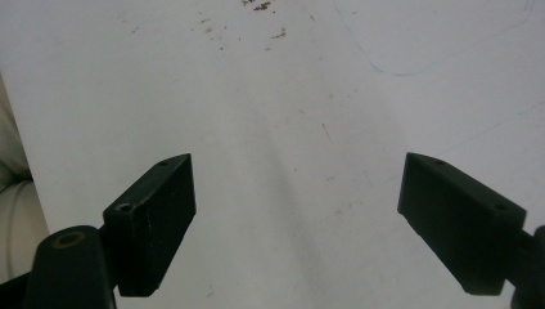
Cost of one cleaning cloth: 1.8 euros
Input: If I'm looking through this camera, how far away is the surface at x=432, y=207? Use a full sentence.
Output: Relative to the camera, the surface at x=432, y=207 sits at a depth of 8.5 centimetres.
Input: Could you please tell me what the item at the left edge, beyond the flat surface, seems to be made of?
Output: It looks like a soft, padded material, perhaps leather or fabric, though it is hard to be certain.
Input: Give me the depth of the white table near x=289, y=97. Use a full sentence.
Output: The camera sees the white table near x=289, y=97 at a depth of 23.9 centimetres.
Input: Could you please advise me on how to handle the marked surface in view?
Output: Please wipe it gently with a soft, damp cloth and avoid scraping it.
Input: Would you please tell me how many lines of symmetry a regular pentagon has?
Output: A regular pentagon has five lines of symmetry.
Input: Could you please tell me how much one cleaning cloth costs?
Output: 1.8 euros
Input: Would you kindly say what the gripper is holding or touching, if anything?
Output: Nothing that I can see.
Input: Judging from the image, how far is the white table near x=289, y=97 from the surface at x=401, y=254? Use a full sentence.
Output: Between the white table near x=289, y=97 and the surface at x=401, y=254, the distance is 15.5 centimetres.
